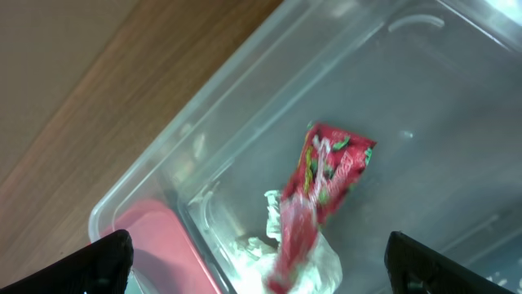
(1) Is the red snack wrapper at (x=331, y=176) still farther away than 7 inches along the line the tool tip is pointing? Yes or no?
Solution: no
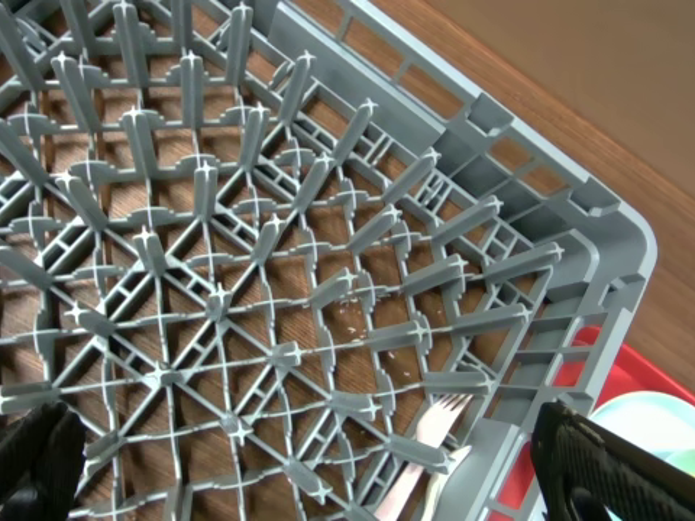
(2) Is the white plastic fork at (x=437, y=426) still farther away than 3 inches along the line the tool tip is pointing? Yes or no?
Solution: yes
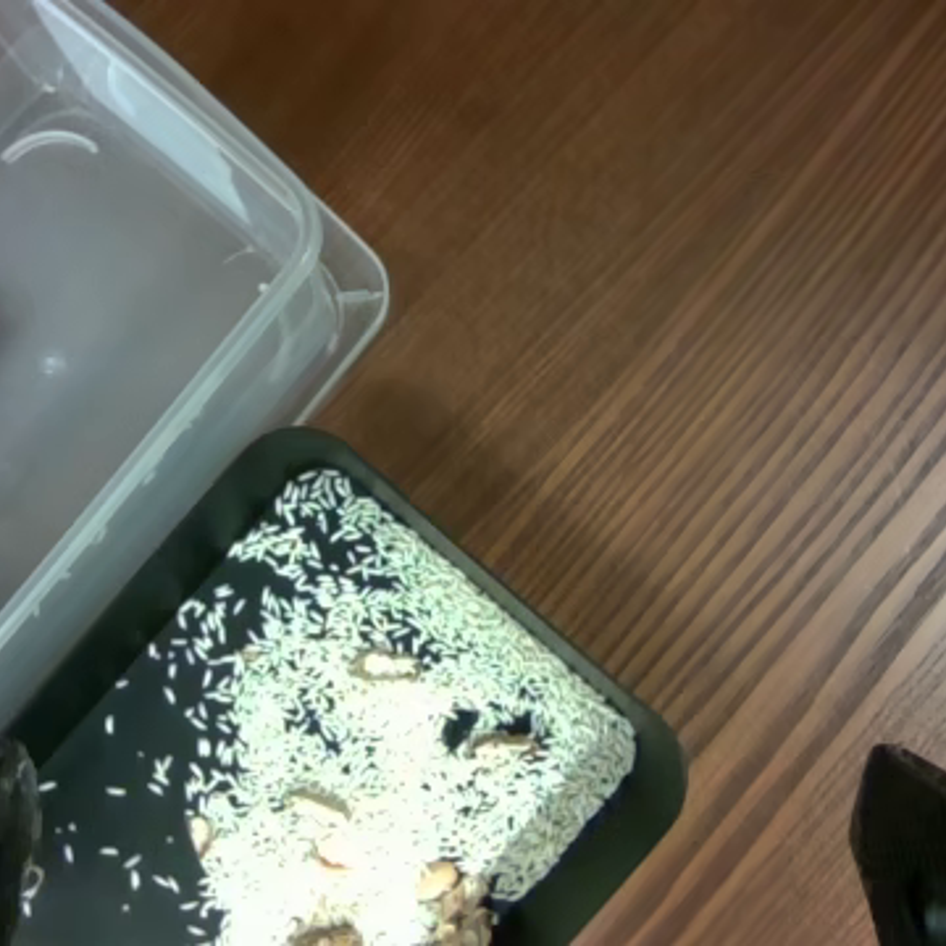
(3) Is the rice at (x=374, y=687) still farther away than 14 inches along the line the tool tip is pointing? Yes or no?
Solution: no
